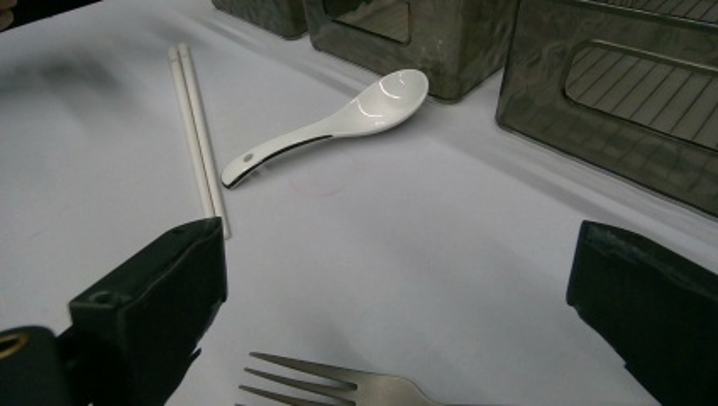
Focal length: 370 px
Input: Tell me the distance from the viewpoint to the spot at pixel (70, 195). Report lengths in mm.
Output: About 223 mm.
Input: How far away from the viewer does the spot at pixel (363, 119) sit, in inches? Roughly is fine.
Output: About 9 in.
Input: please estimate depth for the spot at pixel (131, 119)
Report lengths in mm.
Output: About 274 mm.
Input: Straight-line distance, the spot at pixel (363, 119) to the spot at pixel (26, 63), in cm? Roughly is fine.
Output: About 37 cm.
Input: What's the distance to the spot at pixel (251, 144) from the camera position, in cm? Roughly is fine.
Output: About 24 cm.
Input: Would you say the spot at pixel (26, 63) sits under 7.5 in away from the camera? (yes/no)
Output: No.
